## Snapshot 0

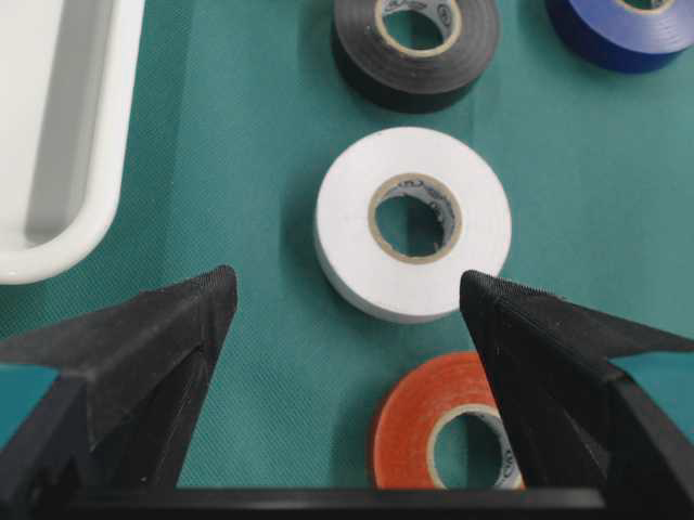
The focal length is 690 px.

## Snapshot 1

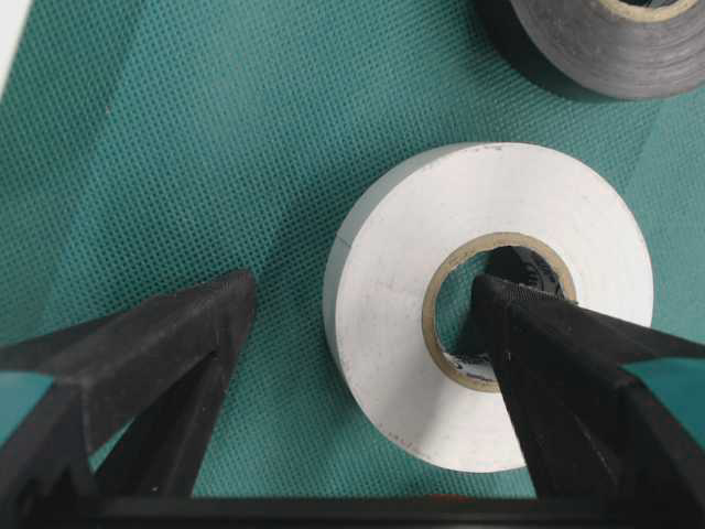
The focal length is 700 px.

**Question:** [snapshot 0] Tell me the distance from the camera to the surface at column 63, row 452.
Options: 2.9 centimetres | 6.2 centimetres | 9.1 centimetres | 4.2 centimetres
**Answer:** 9.1 centimetres

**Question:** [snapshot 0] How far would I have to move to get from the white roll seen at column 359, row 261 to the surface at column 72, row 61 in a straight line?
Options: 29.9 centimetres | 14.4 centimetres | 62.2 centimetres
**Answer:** 14.4 centimetres

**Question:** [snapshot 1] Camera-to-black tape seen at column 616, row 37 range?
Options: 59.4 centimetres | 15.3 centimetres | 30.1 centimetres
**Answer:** 15.3 centimetres

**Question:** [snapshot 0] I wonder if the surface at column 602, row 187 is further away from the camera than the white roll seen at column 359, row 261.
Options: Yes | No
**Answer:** Yes

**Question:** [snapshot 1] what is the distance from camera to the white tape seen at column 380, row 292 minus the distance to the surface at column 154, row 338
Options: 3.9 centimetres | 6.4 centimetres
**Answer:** 3.9 centimetres

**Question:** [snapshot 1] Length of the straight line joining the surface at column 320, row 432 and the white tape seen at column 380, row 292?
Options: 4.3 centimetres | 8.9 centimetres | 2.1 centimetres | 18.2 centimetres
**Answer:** 4.3 centimetres

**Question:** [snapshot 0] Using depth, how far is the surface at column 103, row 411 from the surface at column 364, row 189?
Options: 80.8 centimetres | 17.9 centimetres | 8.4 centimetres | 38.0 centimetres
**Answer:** 17.9 centimetres

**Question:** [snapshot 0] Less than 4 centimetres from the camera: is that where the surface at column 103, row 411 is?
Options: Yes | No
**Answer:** No

